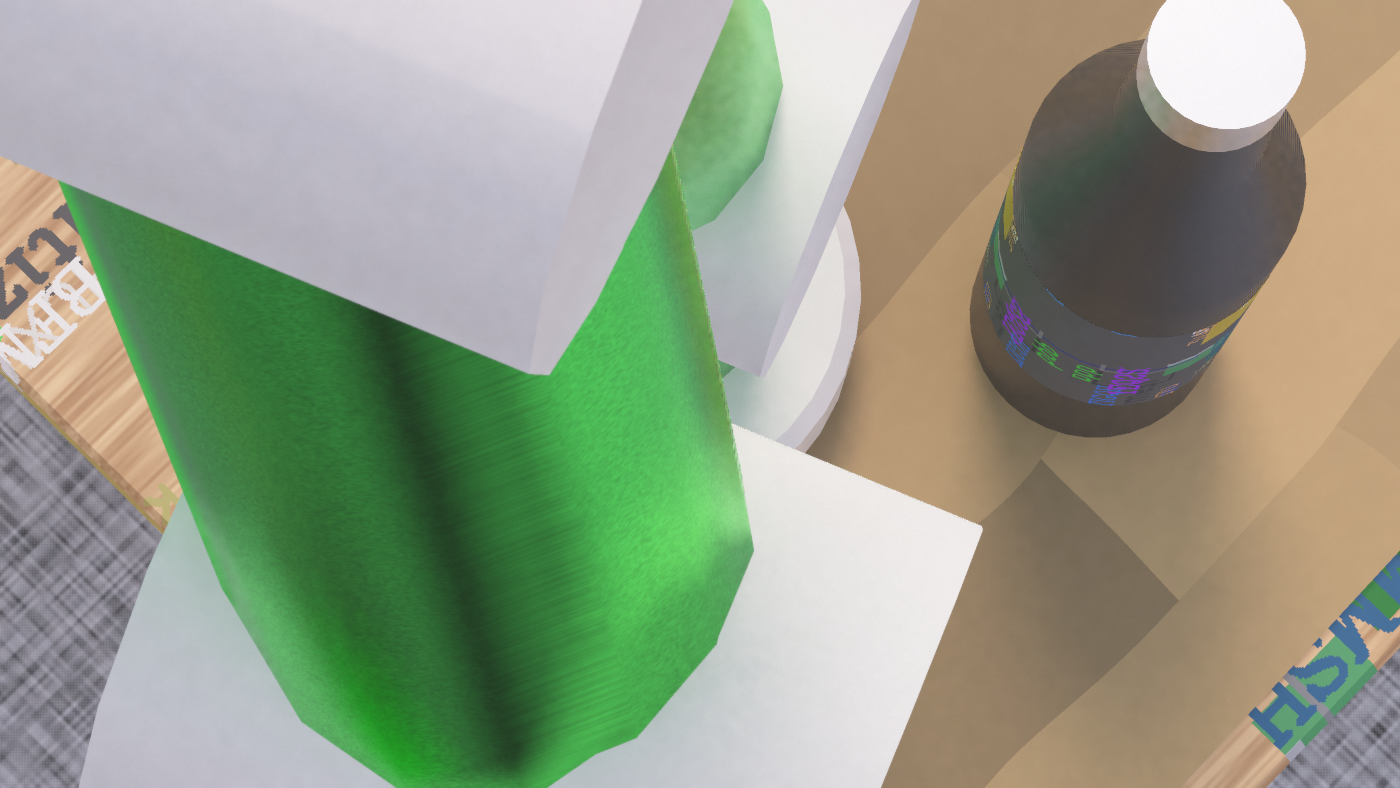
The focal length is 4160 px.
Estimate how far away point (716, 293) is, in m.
0.783
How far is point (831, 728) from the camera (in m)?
0.493
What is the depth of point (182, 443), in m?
0.456
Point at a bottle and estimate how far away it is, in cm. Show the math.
Position in the image: (1143, 218)
Opposite edges: (1018, 161), (1281, 256)
Size in the image = sqrt((1281 - 1018)**2 + (256 - 161)**2) = 280 px
Real size ~ 5.8 cm
Distance = focal length * real size / size in the image = 4160 * 5.8 / 280 = 86.2 cm
